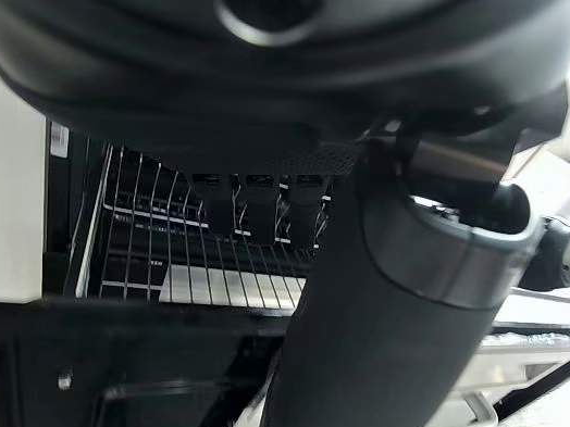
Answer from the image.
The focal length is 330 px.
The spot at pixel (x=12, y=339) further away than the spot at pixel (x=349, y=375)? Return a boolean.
True

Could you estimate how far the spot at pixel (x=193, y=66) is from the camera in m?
0.05

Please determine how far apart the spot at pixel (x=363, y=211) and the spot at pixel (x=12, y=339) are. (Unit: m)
0.12

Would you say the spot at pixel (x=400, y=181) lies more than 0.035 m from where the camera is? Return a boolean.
True

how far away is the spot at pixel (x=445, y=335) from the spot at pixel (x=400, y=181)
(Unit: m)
0.04

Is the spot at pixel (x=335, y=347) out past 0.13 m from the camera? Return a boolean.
False

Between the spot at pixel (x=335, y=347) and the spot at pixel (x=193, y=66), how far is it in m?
0.07

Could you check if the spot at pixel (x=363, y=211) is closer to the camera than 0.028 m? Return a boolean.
False

